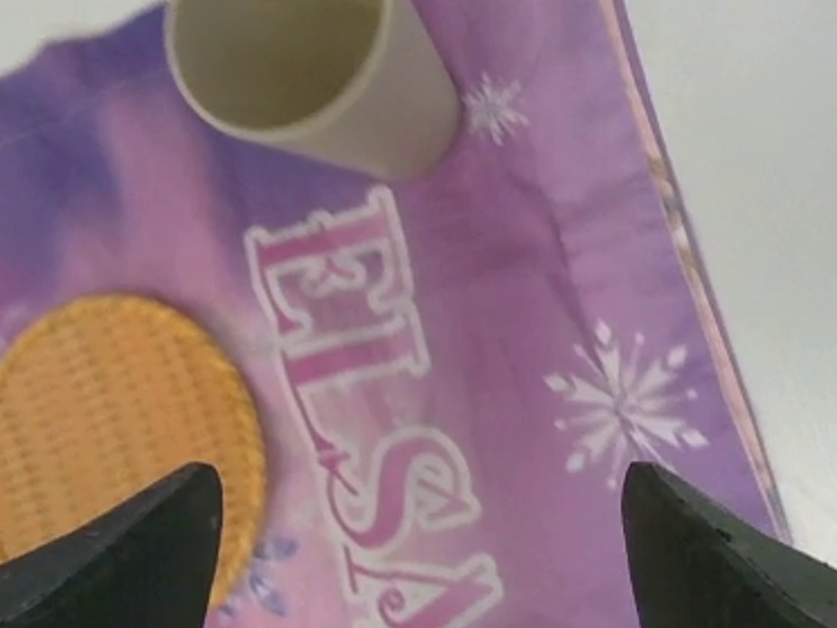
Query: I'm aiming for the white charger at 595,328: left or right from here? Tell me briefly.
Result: I'd need a view that shows the white charger, and this one doesn't.
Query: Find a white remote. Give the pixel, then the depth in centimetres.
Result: This image doesn't seem to have a white remote in it.
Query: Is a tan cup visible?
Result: yep
